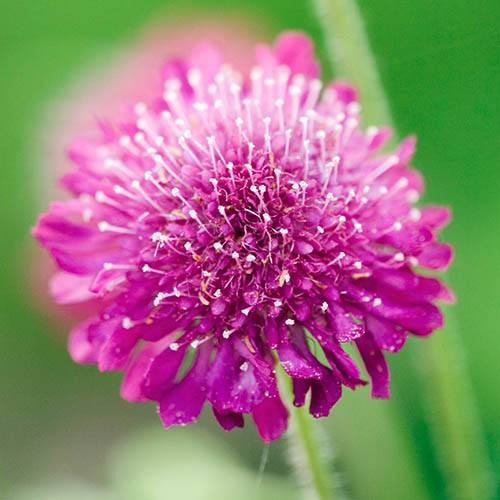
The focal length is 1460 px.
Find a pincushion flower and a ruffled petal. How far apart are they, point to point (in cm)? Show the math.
Pincushion flower: pixel (244, 243), depth ~ 13.1 cm
Ruffled petal: pixel (186, 394), depth ~ 13.1 cm
Offset in the image plane ~ 1.5 cm
Depth offset = 13.1 - 13.1 = 0.0 cm
Distance = sqrt(offset in the image plane**2 + depth offset**2) = sqrt(1.5**2 + 0.0**2) = 1.5 cm
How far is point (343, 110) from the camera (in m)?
0.15
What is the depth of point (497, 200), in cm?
18.7
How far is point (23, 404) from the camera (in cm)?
19.6
